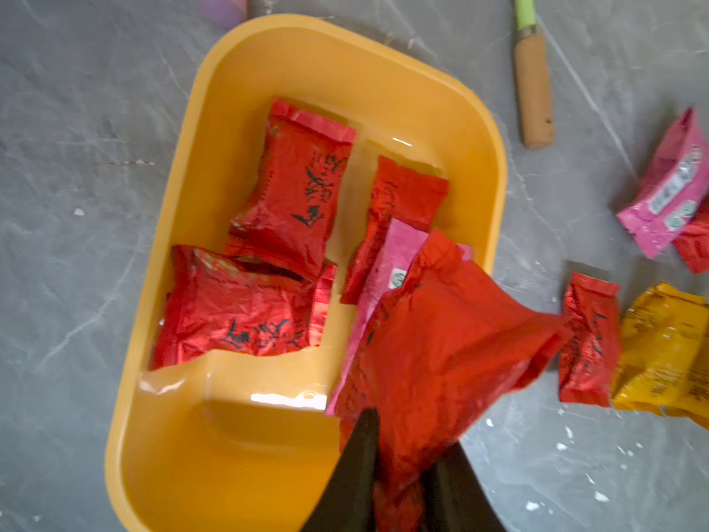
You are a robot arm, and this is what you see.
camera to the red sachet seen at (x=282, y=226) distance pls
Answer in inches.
Around 6.6 in.
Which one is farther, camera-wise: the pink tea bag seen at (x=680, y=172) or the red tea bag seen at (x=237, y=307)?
That's the pink tea bag.
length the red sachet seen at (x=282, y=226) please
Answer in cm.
close to 9.3 cm
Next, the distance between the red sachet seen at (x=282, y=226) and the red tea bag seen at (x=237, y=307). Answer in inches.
roughly 1.8 in
